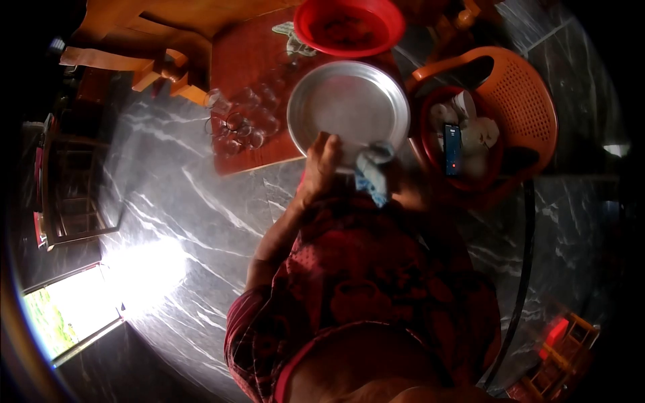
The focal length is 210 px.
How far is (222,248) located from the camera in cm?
106.1

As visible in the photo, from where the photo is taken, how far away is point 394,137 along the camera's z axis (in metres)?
0.474

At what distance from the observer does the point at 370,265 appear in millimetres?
266

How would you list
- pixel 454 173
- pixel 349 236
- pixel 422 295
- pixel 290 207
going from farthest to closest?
pixel 454 173 → pixel 290 207 → pixel 349 236 → pixel 422 295

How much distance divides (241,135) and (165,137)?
111.3 cm

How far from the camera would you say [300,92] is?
51.2cm

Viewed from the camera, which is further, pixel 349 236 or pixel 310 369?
pixel 349 236

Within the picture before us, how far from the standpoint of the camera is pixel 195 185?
1.081 metres

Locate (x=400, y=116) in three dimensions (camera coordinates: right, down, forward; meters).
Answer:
(0.201, -0.220, 0.474)

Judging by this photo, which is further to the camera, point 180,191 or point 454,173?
point 180,191

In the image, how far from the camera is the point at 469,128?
19.39 inches

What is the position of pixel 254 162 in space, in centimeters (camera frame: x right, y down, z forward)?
(-18.7, -10.9, 54.3)

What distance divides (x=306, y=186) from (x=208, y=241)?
0.989 meters

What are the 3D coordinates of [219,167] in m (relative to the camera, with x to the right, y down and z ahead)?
(-0.300, -0.102, 0.548)

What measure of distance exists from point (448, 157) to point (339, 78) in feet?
1.263

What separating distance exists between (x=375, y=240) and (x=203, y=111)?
1251 mm

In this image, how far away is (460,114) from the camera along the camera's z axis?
0.502m

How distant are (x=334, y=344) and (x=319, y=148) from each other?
291 mm

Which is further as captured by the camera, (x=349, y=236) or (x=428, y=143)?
(x=428, y=143)

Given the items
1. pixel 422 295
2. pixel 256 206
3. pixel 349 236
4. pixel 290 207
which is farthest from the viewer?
pixel 256 206

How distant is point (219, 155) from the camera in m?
0.541

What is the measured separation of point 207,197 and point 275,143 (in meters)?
0.768

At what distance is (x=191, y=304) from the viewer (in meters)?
1.155
